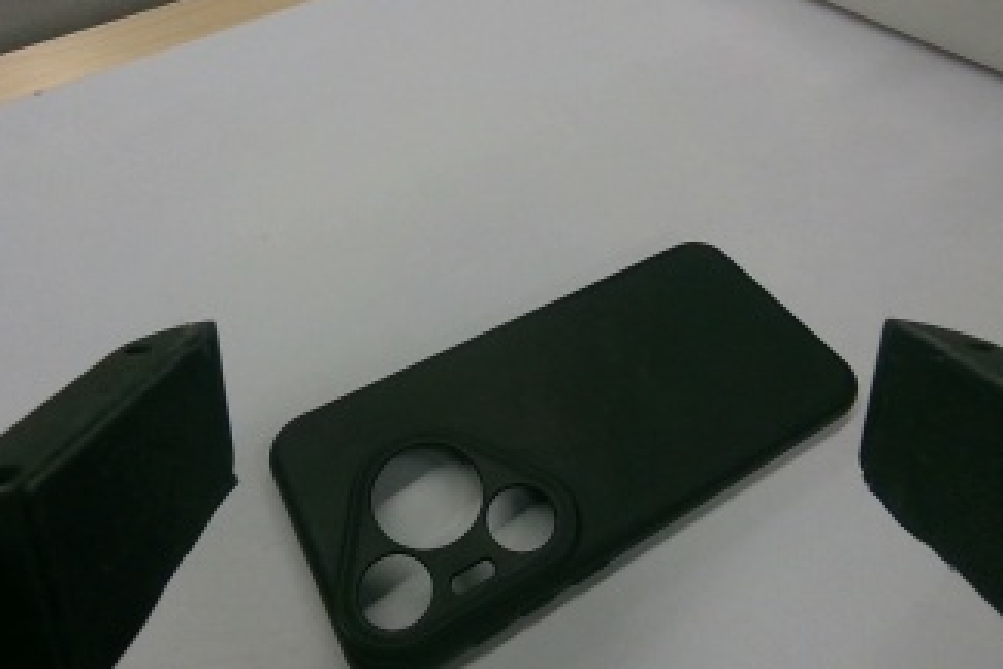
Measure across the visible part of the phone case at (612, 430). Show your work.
Actual size ≈ 16.5 cm
Edges: (312, 566), (817, 338)
Size in the image = √((817 − 312)² + (566 − 338)²) = 554 px
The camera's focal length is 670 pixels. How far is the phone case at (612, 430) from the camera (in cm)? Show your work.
Distance = focal length × actual size / size in the image = 670 × 16.5 / 554 = 20.0 cm
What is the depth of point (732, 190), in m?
0.28
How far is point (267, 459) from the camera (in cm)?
19.0
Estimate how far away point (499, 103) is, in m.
0.32
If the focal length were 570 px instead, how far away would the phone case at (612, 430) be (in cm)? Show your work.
Distance = focal length × actual size / size in the image = 570 × 16.5 / 554 = 17.0 cm
